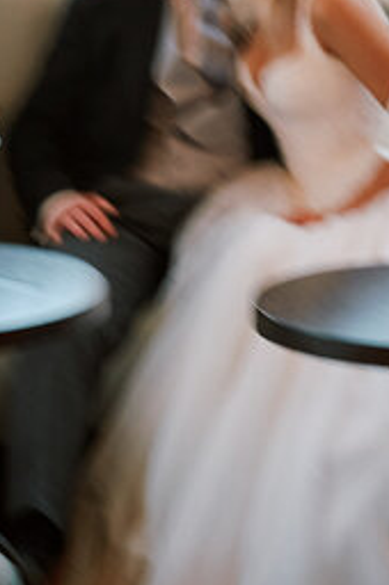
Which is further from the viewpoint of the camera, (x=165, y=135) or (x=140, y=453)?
(x=165, y=135)

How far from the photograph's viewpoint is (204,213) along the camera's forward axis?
2.93 metres

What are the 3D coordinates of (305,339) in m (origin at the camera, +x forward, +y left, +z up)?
(1.95, -0.13, -0.05)

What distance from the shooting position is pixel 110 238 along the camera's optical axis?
290 cm

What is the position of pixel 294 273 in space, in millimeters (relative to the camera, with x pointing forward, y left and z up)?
(2570, -153, 30)

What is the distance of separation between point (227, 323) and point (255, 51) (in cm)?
56

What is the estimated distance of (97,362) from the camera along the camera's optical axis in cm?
266

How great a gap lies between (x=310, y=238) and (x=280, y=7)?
0.42 meters

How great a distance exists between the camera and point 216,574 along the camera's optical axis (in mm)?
2411

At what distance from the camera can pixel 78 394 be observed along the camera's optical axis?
2.58 m

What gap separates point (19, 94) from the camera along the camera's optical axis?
10.5 ft

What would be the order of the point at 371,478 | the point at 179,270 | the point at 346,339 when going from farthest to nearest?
the point at 179,270
the point at 371,478
the point at 346,339

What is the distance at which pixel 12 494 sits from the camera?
246cm

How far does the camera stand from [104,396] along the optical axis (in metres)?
2.74

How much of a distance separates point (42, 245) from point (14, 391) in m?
0.43

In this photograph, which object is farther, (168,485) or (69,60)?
(69,60)

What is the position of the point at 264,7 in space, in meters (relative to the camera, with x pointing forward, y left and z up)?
(2.76, -0.12, 0.47)

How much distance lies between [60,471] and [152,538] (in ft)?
0.55

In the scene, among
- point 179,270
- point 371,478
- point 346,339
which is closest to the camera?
point 346,339

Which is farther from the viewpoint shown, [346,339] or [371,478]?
[371,478]

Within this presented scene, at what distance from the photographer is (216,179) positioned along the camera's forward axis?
306 centimetres

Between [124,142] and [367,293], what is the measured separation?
3.43 ft

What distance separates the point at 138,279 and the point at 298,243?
354 millimetres
